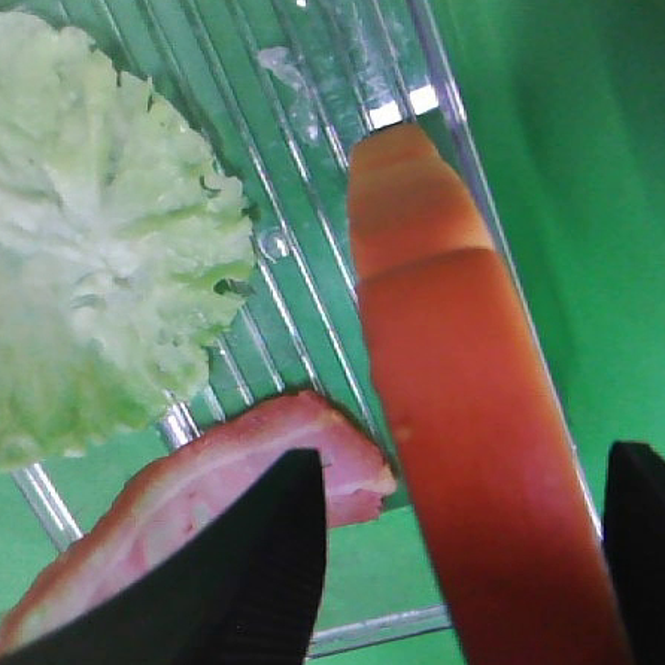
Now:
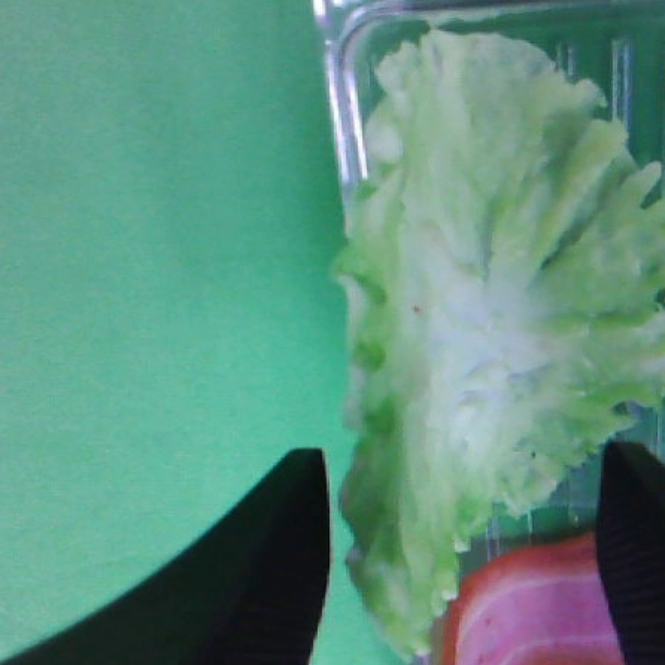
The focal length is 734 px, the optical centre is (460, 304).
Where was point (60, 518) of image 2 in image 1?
out of view
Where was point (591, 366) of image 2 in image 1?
[182, 256]
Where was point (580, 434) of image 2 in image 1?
[207, 317]
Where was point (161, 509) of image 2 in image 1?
out of view
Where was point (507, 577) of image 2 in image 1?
[200, 453]
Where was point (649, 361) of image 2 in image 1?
[224, 242]
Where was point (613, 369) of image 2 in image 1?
[202, 254]
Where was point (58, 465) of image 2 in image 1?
out of view
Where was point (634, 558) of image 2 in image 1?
on the gripper
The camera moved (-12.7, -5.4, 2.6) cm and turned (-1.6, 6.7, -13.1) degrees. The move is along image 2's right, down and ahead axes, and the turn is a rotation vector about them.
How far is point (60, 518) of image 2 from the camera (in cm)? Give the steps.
Match in image 1: out of view, so can't triangulate
Depth ≈ 19.7 cm
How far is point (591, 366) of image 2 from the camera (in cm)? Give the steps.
Match in image 1: (182, 256)
Lens distortion: small
Without the rotation = (182, 256) rotated by (1.6, -6.7, 13.1) degrees = (100, 157)
Parallax in x = 100 - 591 = -491 px
Pixels from centre = 100 - 460 = -360 px
Depth = (focal length · move right - pixels from centre · move ahead) / parallax = (734 · (-12.7) - (-360) · 2.6) / (-491) = (-9321.8 - (-936)) / (-491) = -8385.8 / (-491) = 17.1 cm
